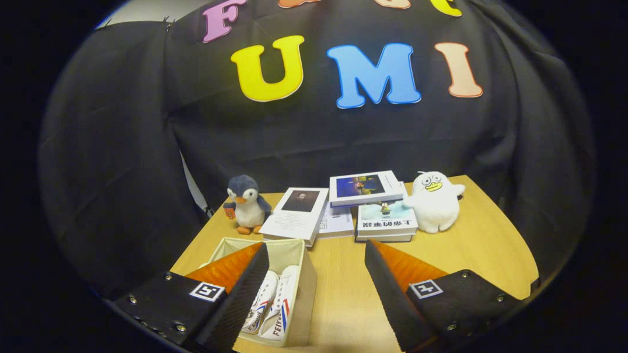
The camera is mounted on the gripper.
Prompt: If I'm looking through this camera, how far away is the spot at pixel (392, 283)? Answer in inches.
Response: 3.3 inches

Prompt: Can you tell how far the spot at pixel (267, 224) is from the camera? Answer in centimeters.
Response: 56.4 centimeters

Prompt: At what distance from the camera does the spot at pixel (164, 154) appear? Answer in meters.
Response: 0.780 meters

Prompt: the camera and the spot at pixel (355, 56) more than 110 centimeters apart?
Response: No

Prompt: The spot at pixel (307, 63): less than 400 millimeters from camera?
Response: No

